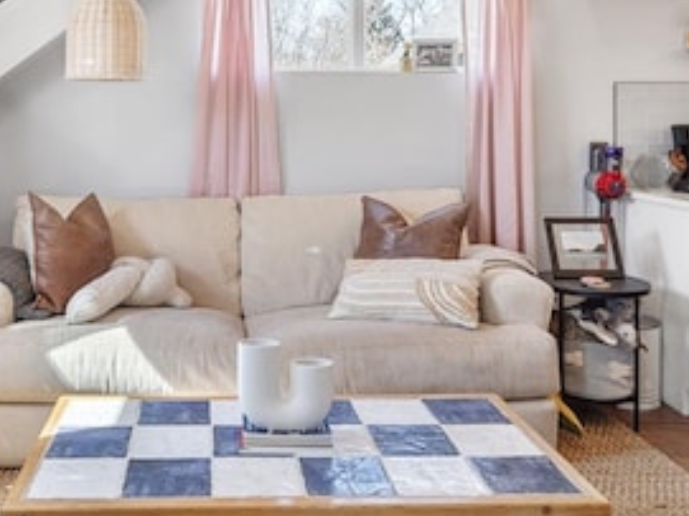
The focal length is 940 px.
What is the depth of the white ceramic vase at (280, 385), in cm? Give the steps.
Edges: (236, 385), (334, 385)
Real size ≈ 22.9 cm
Apparent size = 334 − 236 = 98 px
Depth = focal length × real size / apparent size = 940 × 22.9 / 98 = 219.7 cm
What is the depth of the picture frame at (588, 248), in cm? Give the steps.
Edges: (547, 249), (620, 249)
Real size ≈ 31.4 cm
Apparent size = 620 − 547 = 73 px
Depth = focal length × real size / apparent size = 940 × 31.4 / 73 = 404.3 cm
